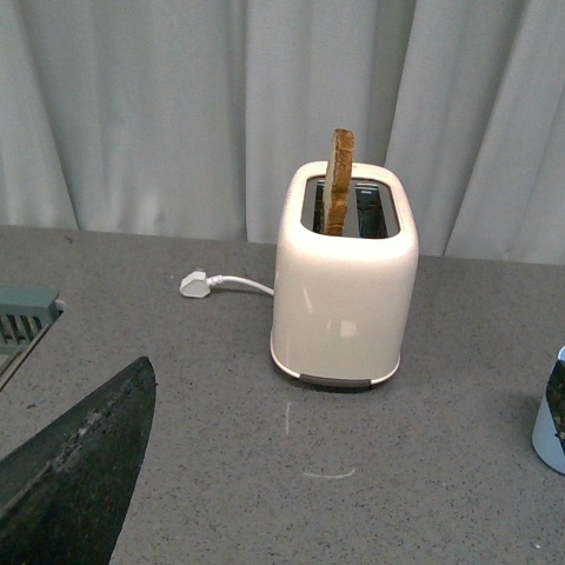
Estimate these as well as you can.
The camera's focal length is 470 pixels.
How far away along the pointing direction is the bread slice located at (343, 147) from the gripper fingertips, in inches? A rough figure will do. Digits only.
13
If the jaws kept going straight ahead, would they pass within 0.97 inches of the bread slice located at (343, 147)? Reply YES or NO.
NO
